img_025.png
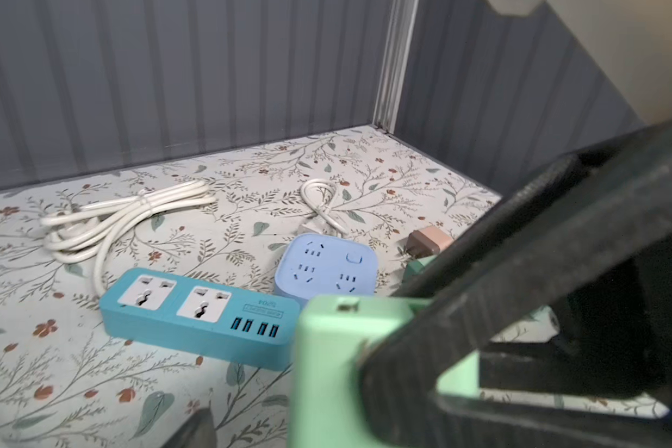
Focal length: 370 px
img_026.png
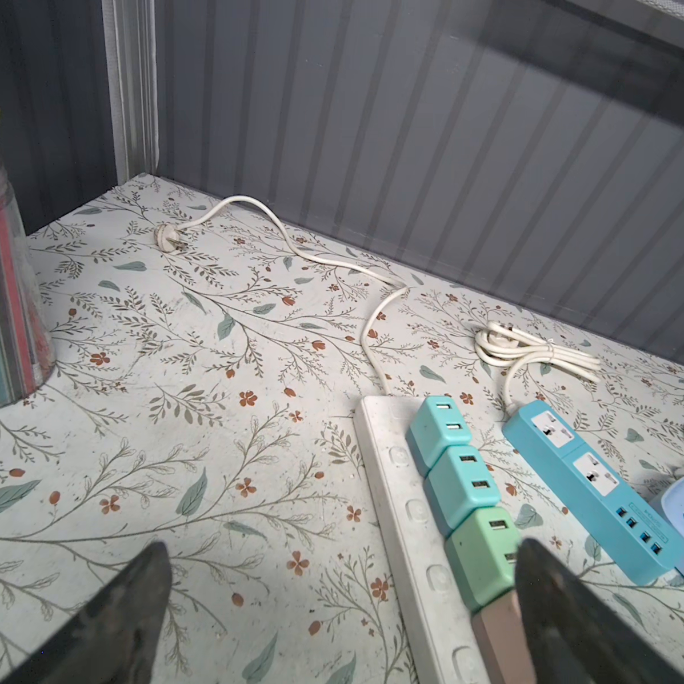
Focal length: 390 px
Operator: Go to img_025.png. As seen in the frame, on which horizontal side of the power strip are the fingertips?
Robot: right
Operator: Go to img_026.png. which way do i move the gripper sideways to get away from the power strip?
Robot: left
